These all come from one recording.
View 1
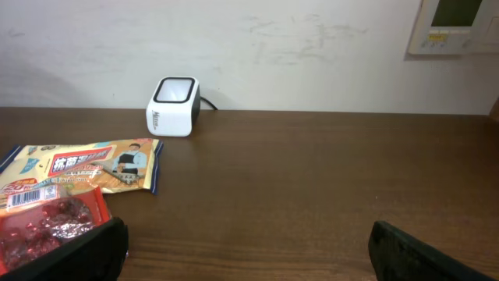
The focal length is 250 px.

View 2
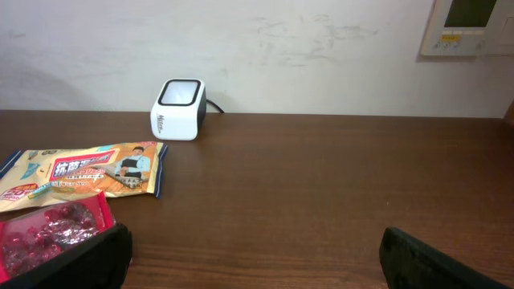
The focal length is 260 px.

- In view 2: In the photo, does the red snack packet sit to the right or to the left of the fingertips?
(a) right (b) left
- b
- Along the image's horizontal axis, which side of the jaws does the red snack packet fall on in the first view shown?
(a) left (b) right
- a
